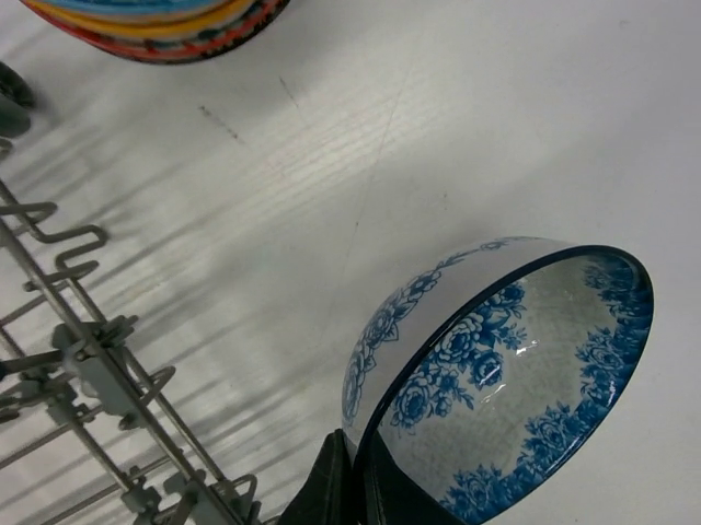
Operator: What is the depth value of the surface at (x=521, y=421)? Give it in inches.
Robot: 6.1 in
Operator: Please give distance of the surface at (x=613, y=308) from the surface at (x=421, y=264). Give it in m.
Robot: 0.074 m
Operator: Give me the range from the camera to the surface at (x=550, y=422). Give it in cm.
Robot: 15.3 cm
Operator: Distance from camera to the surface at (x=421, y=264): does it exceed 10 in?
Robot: Nope
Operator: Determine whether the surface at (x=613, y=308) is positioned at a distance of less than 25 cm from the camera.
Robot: Yep
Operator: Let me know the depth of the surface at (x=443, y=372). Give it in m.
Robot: 0.153 m
